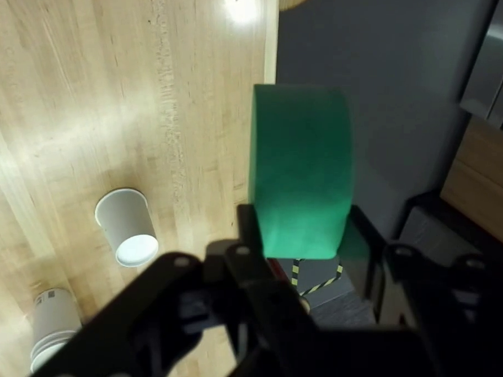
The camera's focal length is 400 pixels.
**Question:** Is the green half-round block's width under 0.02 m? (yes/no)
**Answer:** No

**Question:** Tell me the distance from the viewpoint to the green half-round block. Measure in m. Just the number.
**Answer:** 0.153

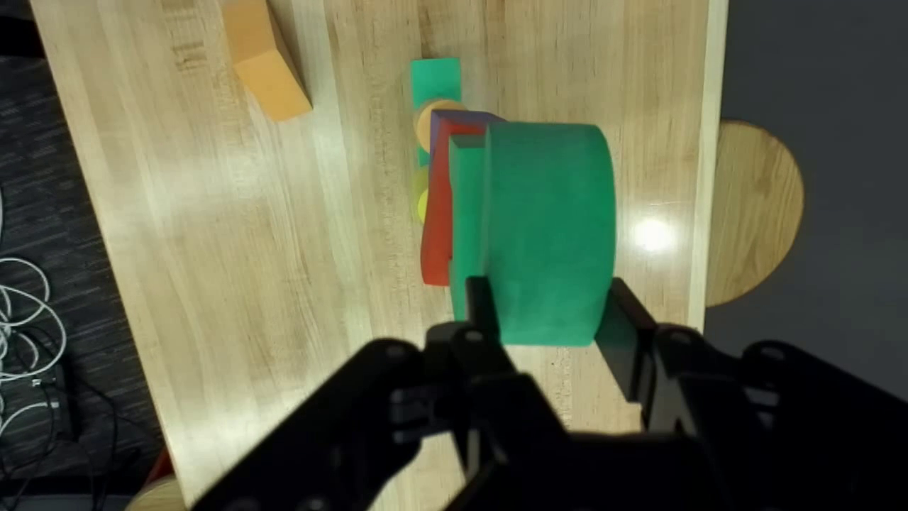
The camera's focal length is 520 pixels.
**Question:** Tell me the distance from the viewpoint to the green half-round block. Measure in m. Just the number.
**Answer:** 0.158

